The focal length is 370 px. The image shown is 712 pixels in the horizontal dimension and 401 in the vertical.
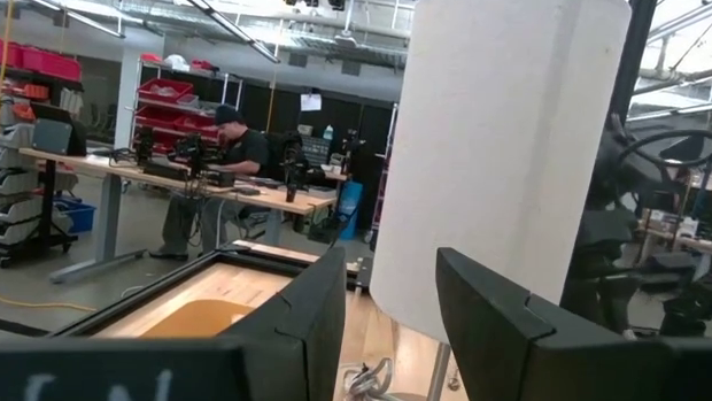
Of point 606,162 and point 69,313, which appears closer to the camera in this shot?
point 606,162

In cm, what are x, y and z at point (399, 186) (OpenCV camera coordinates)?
(3.3, -1.0, 28.3)

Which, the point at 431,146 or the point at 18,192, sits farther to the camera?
the point at 18,192

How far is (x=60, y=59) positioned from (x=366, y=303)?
2987 millimetres

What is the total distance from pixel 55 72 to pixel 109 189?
837 mm

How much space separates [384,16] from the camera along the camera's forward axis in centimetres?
426.2

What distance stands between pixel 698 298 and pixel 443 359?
2.376 feet

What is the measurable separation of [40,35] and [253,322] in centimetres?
622.4

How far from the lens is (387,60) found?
4990 millimetres

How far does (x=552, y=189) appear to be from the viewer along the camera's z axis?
0.24m

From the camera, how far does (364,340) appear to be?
0.59 meters

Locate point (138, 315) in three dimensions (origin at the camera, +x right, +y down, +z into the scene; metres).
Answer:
(-0.315, 0.166, 0.536)

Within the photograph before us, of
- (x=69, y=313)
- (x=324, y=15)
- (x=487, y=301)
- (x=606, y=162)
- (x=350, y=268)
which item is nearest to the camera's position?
(x=487, y=301)

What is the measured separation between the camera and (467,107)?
0.25m

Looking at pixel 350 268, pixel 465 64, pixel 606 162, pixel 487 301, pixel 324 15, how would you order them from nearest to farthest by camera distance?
1. pixel 487 301
2. pixel 465 64
3. pixel 606 162
4. pixel 350 268
5. pixel 324 15

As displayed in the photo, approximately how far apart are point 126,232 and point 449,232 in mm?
3795

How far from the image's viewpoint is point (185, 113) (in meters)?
4.35

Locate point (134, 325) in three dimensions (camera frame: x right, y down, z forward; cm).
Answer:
(-30.3, 17.2, 50.8)

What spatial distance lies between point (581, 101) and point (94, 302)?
2.68 meters

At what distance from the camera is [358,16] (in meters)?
4.26

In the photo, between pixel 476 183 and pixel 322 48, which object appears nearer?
pixel 476 183

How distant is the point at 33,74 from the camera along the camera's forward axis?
7.782 feet

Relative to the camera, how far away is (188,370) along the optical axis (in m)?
0.04
